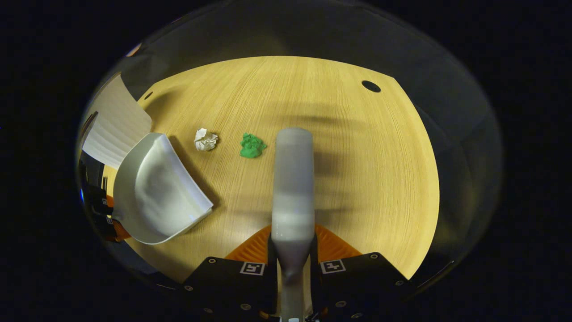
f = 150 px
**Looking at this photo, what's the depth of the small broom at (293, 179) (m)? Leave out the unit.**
0.115

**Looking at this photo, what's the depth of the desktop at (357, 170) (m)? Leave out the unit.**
0.183

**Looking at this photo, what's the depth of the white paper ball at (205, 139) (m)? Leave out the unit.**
0.189

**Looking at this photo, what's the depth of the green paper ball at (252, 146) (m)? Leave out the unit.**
0.185

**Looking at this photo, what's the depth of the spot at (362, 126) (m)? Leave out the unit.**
0.209

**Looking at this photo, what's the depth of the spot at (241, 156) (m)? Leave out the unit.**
0.192

